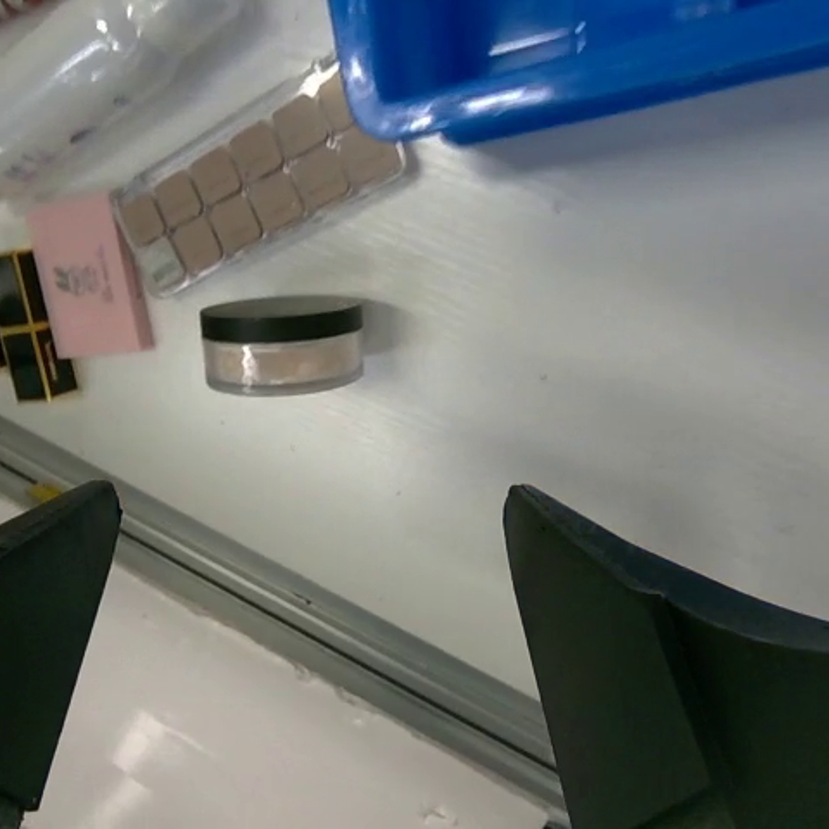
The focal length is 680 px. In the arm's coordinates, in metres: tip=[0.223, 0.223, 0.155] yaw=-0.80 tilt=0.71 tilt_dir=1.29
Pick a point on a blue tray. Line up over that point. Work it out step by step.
Blue tray: at (394, 44)
Going straight down, the gripper lands at: (459, 374)
Gap right in the image ≈ -0.004 m
Gap up in the image ≈ 0.105 m
Image right, in the arm's axes = (cos(yaw), sin(yaw)) = (cos(-0.80), sin(-0.80)) = (0.697, -0.717)
Image up, in the arm's axes = (-sin(yaw), cos(yaw)) = (0.717, 0.697)
Move = gap right · image right + gap up · image up = -0.004 · (0.697, -0.717) + 0.105 · (0.717, 0.697) = (0.072, 0.076) m
Target = tip + move = (0.223, 0.223) + (0.072, 0.076) = (0.295, 0.299) m
Length of the move = √(0.072² + 0.076²) = 0.105 m
Already lined up (within 0.02 m)? 0.105 ≥ 0.02, so no
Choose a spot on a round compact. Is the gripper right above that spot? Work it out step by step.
Round compact: at (272, 346)
Going straight down, the gripper lands at: (459, 374)
Gap right in the image ≈ -0.053 m
Gap up in the image ≈ 0.016 m
Image right, in the arm's axes = (cos(yaw), sin(yaw)) = (cos(-0.80), sin(-0.80)) = (0.697, -0.717)
Image up, in the arm's axes = (-sin(yaw), cos(yaw)) = (0.717, 0.697)
Move = gap right · image right + gap up · image up = -0.053 · (0.697, -0.717) + 0.016 · (0.717, 0.697) = (-0.025, 0.049) m
Target = tip + move = (0.223, 0.223) + (-0.025, 0.049) = (0.198, 0.272) m
Length of the move = √((-0.025)² + 0.049²) = 0.055 m
Lined up (within 0.02 m)? 0.055 ≥ 0.02, so no
